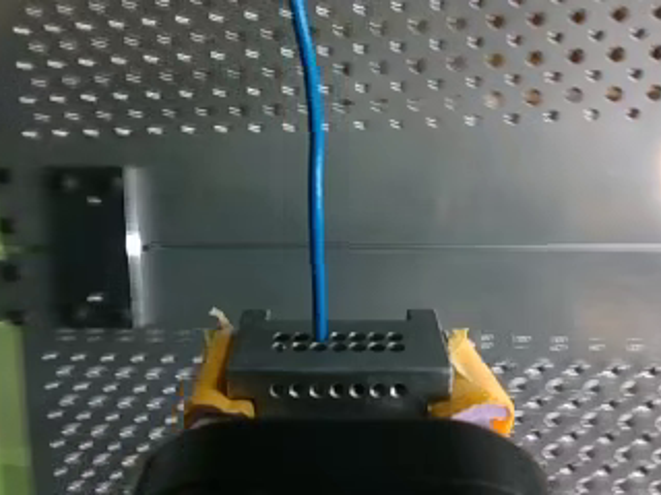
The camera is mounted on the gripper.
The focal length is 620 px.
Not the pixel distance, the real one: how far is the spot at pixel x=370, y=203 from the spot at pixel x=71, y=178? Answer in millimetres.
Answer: 179 millimetres.
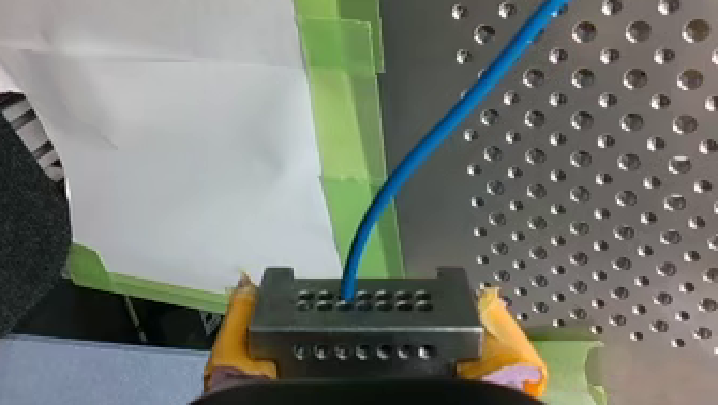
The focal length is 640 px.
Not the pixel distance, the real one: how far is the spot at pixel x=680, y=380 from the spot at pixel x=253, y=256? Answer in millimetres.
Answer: 272 millimetres.
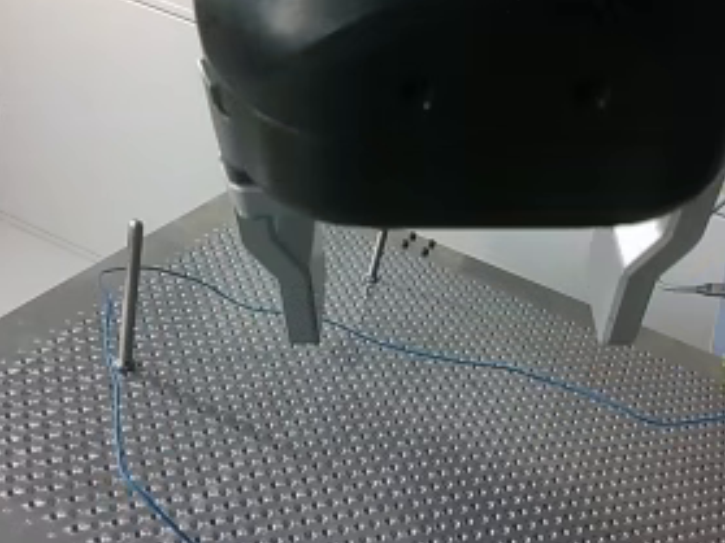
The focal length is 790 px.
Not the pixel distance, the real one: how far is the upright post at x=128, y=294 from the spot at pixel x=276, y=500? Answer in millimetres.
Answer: 224 millimetres.
